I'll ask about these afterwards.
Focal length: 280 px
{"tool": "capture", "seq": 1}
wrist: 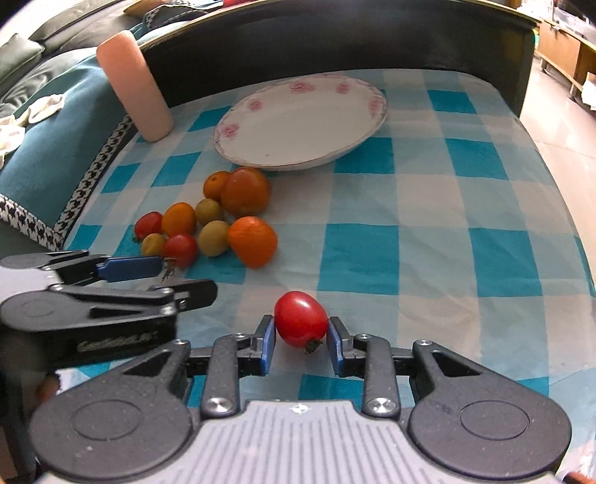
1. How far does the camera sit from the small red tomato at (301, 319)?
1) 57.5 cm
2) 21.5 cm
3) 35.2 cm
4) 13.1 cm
4
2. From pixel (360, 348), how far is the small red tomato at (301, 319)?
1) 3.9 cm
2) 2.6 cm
1
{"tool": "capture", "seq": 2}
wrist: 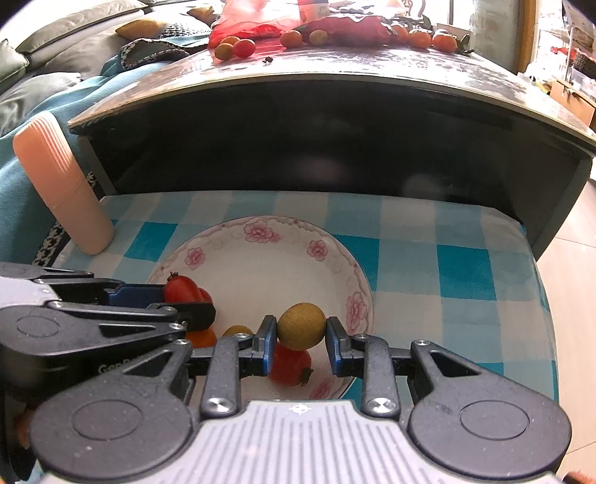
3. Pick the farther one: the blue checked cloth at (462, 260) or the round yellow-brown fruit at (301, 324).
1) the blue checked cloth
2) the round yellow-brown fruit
1
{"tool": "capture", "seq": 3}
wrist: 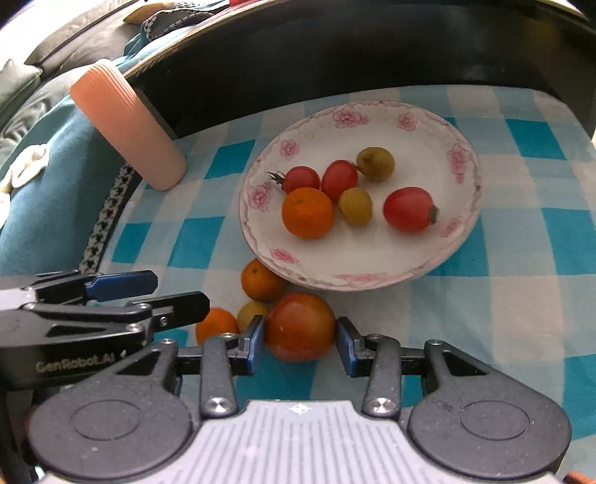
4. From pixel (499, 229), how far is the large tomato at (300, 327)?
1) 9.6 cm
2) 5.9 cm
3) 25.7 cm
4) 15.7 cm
4
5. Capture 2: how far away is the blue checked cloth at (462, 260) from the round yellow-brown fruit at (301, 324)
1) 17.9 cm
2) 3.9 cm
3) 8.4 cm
1
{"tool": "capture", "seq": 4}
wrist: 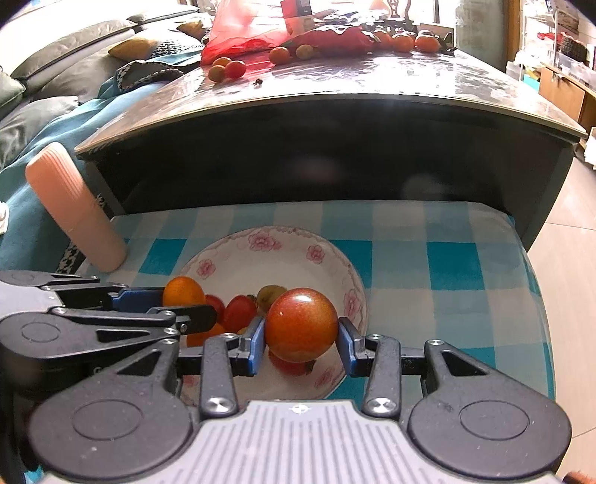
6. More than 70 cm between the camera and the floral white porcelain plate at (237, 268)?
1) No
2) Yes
1
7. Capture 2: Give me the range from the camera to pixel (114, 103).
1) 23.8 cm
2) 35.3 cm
1
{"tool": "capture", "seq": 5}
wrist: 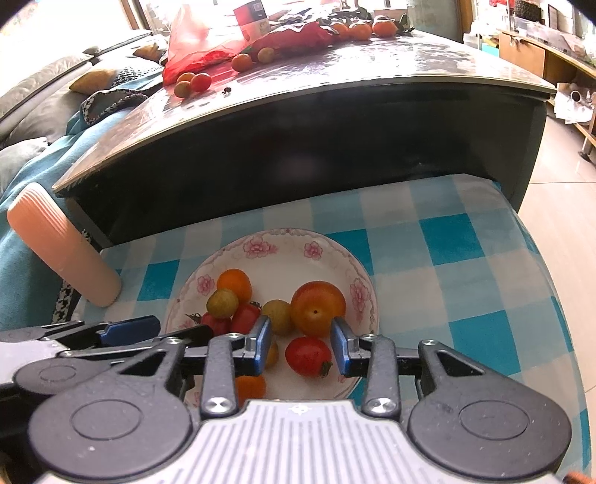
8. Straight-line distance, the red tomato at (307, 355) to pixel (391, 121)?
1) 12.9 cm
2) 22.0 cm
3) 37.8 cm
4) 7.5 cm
2
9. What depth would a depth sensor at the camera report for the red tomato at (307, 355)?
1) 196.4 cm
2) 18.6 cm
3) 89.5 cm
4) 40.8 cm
2
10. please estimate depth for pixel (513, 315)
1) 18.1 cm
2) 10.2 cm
1
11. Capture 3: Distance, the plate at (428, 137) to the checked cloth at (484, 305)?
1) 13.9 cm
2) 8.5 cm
1
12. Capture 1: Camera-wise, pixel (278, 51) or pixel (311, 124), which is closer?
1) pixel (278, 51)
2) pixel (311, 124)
2
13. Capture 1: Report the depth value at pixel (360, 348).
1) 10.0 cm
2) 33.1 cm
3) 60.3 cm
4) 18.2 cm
1
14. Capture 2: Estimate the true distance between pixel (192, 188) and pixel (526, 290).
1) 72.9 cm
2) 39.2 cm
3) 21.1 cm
2
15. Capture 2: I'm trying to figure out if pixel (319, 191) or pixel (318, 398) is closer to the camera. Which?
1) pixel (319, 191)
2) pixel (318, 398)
2
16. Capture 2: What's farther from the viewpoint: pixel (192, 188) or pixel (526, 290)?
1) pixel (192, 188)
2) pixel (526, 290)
1
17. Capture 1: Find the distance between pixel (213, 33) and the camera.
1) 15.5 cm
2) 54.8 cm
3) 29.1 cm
3
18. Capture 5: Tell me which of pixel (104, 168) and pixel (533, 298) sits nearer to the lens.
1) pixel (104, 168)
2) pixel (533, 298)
2
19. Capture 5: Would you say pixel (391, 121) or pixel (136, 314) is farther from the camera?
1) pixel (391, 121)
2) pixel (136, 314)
2
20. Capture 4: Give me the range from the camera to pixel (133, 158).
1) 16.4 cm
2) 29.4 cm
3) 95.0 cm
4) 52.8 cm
2
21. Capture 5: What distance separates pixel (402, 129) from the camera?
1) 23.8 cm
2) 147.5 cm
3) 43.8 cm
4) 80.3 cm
1
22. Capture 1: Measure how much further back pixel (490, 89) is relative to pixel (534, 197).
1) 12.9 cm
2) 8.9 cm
2
